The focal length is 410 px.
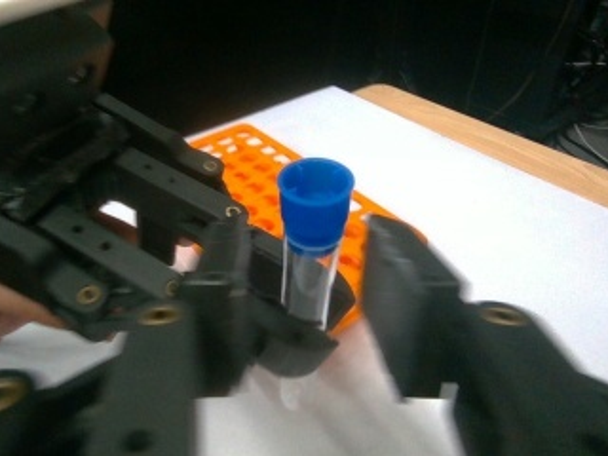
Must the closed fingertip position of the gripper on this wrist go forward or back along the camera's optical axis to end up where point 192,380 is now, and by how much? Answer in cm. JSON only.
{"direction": "back", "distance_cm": 5.9}

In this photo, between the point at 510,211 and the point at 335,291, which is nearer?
the point at 335,291

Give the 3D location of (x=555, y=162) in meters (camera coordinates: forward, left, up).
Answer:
(0.479, -0.275, 0.072)

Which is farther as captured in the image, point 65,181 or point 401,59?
point 401,59

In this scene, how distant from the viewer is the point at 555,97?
1.524m

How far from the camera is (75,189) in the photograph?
0.414 ft

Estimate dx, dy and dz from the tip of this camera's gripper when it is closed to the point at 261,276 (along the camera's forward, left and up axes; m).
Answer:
(0.023, 0.012, -0.010)

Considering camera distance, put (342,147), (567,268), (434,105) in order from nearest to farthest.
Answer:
(567,268)
(342,147)
(434,105)

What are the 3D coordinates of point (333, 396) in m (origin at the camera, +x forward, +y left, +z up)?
(0.256, -0.018, -0.103)

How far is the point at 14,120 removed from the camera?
0.338 feet

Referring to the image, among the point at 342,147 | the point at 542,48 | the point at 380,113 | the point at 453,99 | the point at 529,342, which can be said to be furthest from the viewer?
the point at 453,99

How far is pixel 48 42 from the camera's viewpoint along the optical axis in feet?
0.324

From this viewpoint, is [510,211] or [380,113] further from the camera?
[380,113]

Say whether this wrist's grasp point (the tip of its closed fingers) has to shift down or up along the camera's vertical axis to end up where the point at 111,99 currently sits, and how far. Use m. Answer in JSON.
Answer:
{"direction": "up", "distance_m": 0.054}

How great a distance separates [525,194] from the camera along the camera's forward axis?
40.4 centimetres

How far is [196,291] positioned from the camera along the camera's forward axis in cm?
7.2

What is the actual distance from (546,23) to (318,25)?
2.220ft

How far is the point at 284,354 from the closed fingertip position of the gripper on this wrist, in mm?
30

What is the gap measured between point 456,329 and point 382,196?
1.120 ft

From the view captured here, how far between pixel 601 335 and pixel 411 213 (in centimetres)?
16.2

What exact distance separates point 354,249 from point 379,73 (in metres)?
1.439

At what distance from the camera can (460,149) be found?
0.471 metres

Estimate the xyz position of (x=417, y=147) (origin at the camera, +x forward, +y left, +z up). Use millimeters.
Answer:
(477, -126, 91)

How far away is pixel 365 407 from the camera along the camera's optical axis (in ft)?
0.822

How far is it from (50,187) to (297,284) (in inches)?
3.13

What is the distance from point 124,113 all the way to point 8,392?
0.381 feet

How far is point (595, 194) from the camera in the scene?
0.434 m
